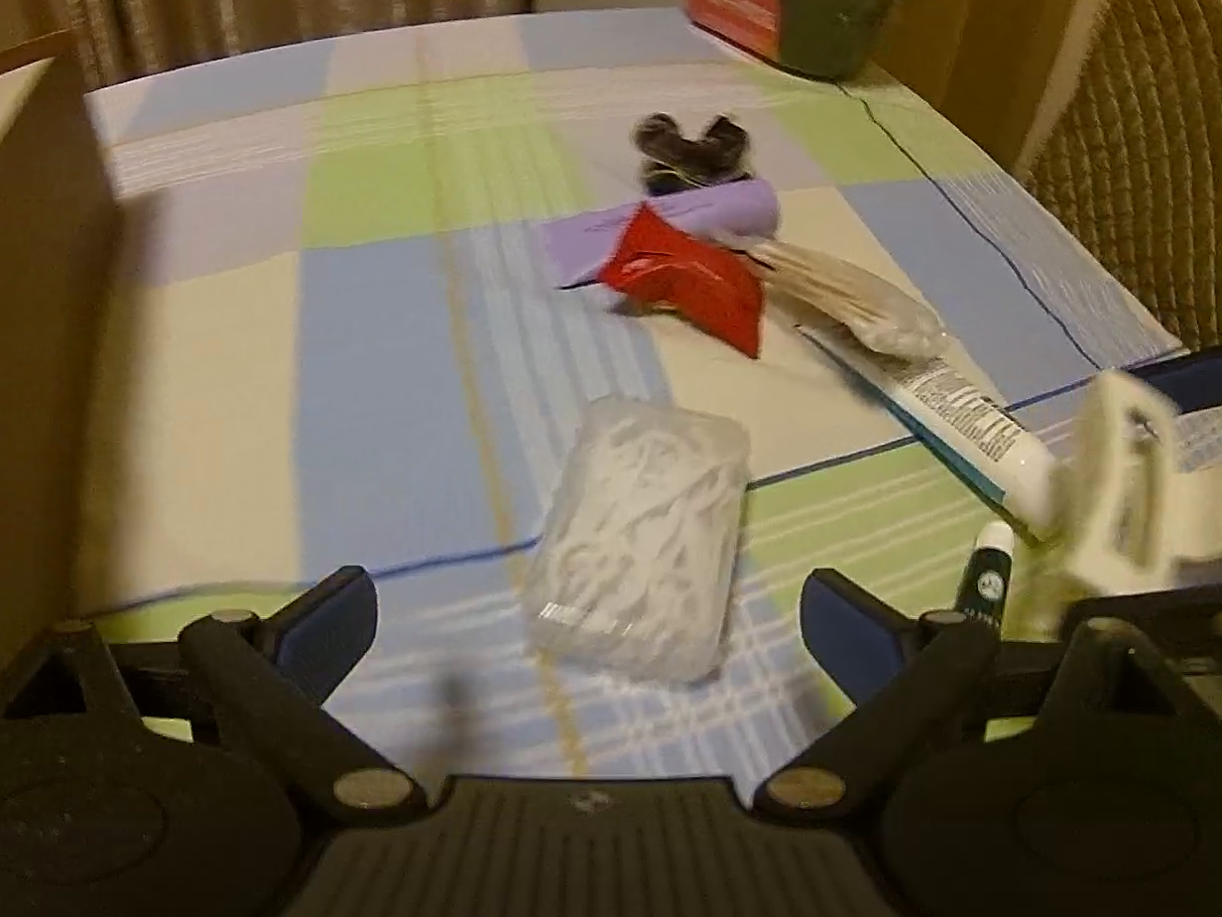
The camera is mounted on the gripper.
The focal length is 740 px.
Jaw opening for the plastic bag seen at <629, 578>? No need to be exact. Probably around 6 centimeters.
